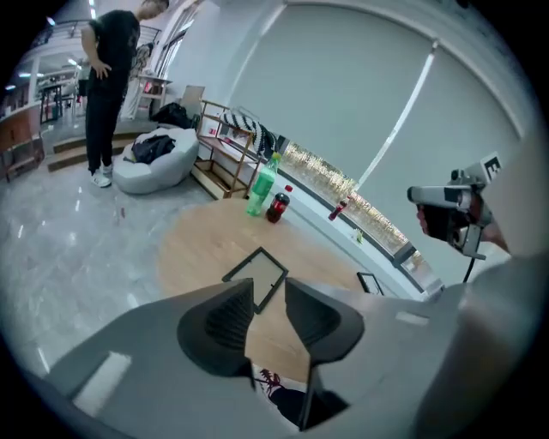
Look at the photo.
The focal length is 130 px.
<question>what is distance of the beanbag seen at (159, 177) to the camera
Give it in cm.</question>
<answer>84.4</answer>
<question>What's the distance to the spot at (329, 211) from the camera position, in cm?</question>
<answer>123.7</answer>
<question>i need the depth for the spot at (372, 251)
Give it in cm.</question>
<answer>99.9</answer>
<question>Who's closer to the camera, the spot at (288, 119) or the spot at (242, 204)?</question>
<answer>spot at (242, 204)</answer>
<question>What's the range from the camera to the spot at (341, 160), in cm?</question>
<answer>97.3</answer>
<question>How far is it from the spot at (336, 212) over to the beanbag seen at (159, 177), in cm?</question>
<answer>151.2</answer>
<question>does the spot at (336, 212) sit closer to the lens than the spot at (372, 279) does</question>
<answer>No</answer>
